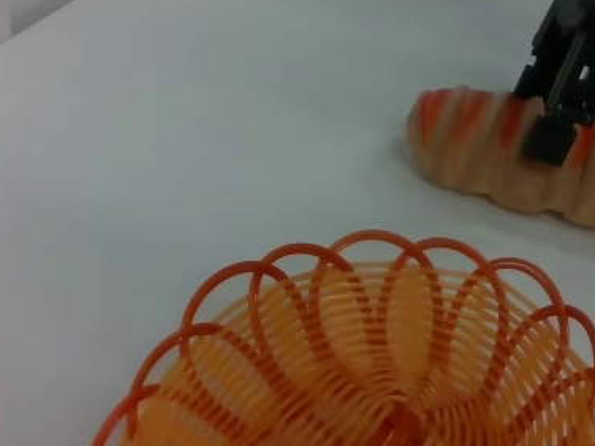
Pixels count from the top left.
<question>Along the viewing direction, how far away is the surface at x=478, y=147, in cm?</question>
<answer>42.6 cm.</answer>
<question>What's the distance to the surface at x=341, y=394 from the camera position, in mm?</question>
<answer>320 mm.</answer>
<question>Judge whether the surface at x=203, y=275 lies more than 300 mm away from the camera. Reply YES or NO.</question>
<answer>YES.</answer>
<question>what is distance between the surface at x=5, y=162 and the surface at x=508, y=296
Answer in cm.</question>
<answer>23.6 cm.</answer>
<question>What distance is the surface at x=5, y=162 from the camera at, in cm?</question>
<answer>43.9 cm.</answer>
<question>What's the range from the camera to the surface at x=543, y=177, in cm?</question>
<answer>41.9 cm.</answer>
